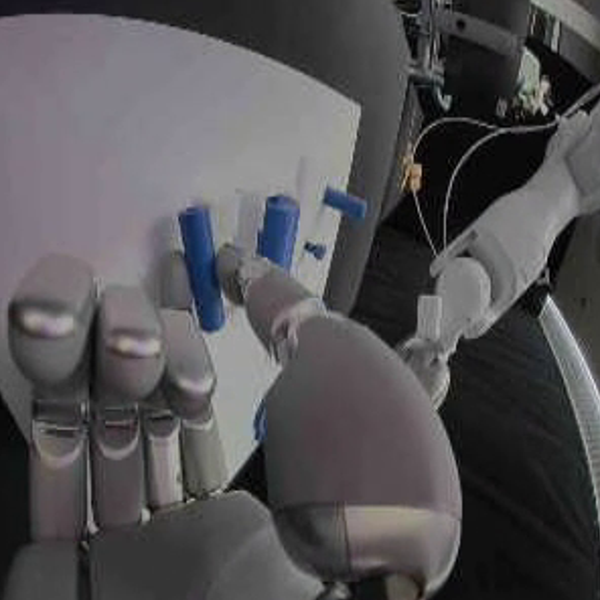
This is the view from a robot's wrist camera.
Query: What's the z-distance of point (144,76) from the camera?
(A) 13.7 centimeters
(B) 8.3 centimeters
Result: B
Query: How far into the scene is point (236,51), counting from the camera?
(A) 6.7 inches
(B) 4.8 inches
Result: B
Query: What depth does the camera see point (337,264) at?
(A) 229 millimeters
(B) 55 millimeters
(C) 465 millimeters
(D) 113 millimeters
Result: C
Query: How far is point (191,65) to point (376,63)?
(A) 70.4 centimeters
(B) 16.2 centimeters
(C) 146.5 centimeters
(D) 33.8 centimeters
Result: D
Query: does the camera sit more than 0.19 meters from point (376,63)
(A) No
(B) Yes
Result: B
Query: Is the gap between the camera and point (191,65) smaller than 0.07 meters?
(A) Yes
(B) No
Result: B
